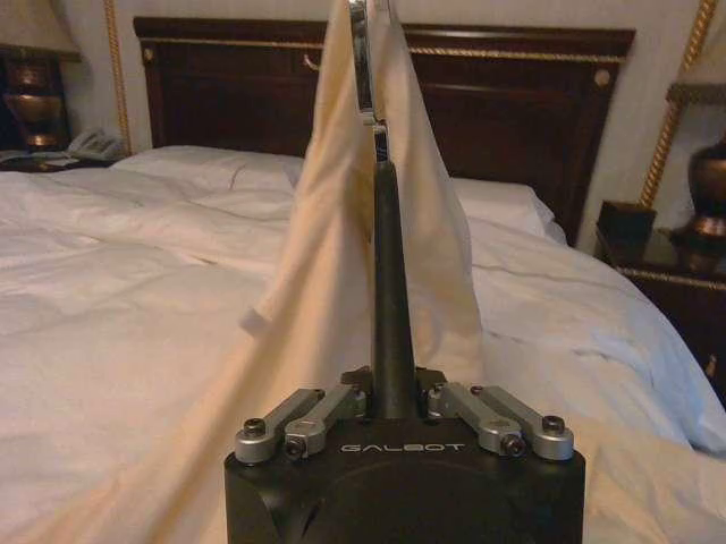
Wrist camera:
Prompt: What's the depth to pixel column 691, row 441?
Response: 0.68 m

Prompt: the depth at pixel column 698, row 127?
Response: 1.45 m

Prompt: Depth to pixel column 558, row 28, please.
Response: 1.48 m

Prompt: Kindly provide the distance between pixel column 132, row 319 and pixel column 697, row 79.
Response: 1.61 m

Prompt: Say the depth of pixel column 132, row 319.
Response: 0.67 m

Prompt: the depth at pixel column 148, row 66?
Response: 1.98 m

